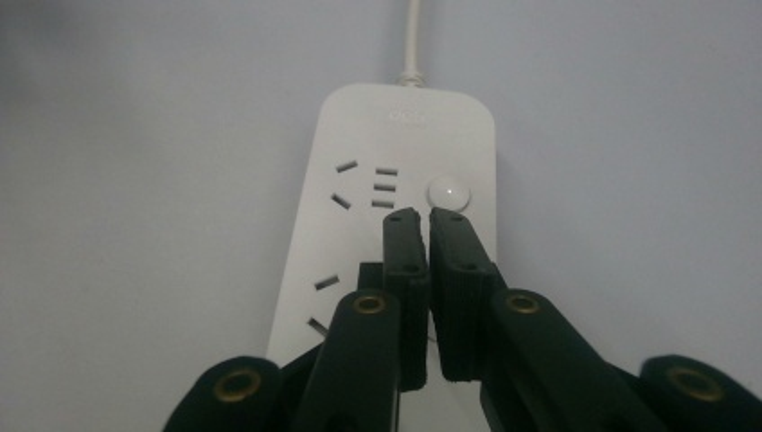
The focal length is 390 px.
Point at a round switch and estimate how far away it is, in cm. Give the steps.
Position in the image: (448, 193)
Opposite edges: (428, 188), (470, 197)
Apparent span = sqrt((470 - 428)^2 + (197 - 188)^2) = 43 px
Physical span ≈ 1.5 cm
Depth = focal length * physical span / apparent span = 390 * 1.5 / 43 = 13.6 cm
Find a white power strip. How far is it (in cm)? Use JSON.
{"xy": [403, 155], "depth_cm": 14.2}
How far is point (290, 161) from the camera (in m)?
0.177
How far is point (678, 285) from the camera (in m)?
0.157
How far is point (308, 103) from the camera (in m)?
0.191
